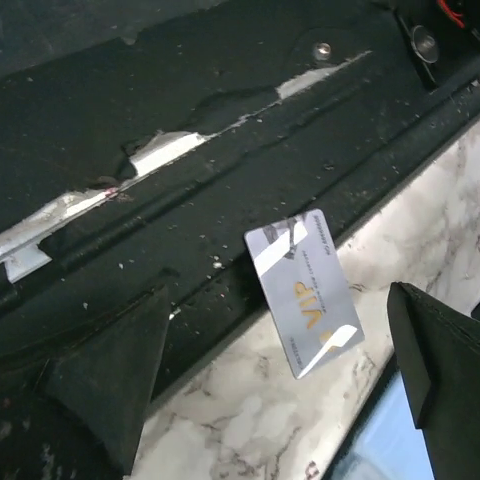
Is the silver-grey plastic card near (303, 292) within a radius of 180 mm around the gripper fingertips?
yes
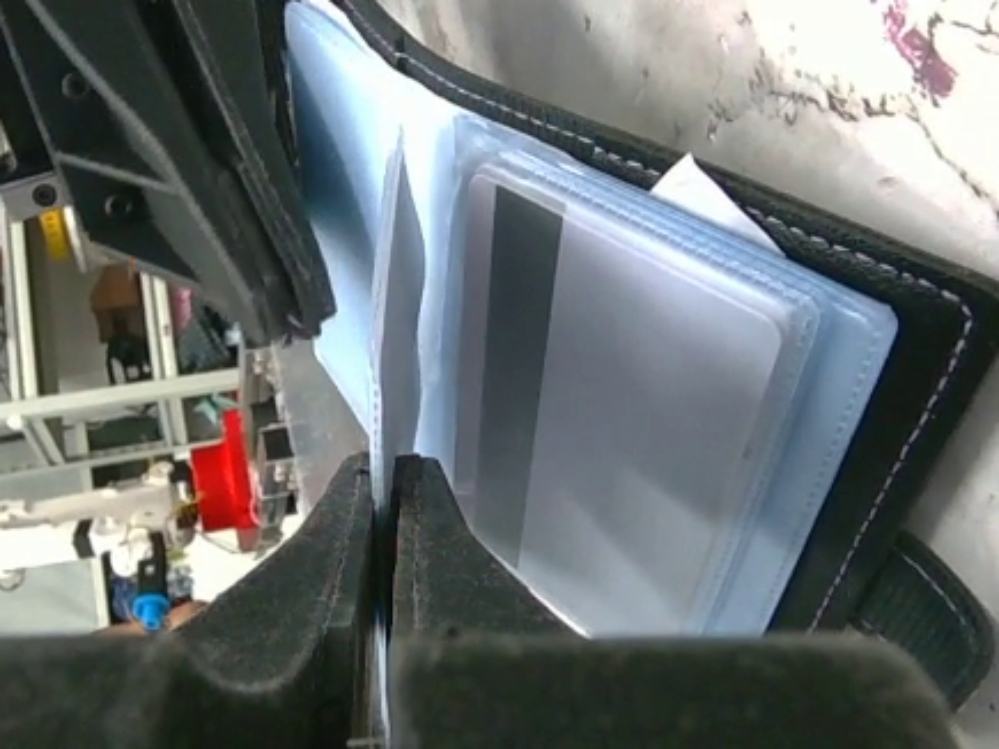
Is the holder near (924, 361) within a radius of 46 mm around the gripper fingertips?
no
